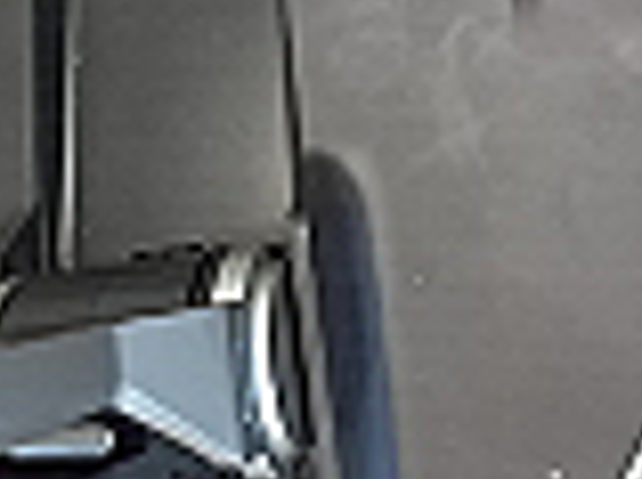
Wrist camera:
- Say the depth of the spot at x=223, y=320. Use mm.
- 340 mm
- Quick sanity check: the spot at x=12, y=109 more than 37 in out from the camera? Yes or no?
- no
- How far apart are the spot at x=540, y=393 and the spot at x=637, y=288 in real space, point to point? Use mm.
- 69 mm
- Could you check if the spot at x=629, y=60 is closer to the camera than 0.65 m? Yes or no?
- yes
